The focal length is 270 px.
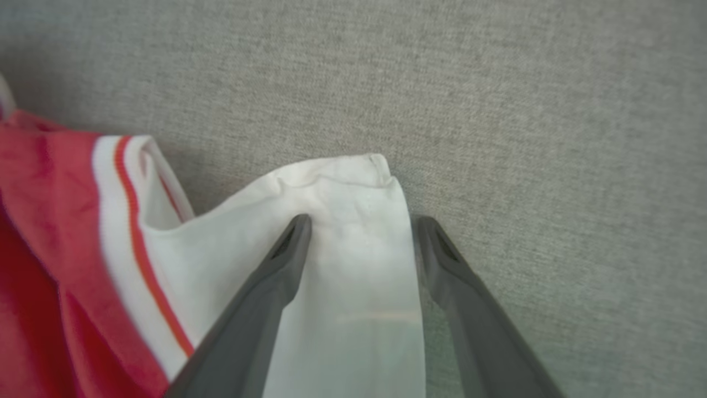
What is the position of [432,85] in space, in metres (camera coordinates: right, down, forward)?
(0.028, -0.039, 0.094)

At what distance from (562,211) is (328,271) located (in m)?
0.082

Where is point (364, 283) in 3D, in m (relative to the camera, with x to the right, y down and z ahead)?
(0.004, 0.030, 0.095)

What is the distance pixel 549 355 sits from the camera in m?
0.092

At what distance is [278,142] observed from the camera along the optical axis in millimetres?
101

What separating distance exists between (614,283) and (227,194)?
141 millimetres

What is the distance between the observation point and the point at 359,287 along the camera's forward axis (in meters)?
0.096

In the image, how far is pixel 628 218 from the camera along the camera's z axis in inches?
3.43

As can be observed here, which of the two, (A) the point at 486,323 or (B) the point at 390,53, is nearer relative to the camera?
(A) the point at 486,323

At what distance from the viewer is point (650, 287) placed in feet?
0.286

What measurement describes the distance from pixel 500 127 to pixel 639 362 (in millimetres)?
96

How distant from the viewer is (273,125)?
0.101 meters

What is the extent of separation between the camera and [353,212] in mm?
95

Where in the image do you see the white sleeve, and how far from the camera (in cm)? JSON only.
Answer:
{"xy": [353, 276], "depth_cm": 9.6}

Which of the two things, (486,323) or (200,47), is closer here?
(486,323)

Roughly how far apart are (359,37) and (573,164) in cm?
8.5

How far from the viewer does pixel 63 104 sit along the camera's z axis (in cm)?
11.3
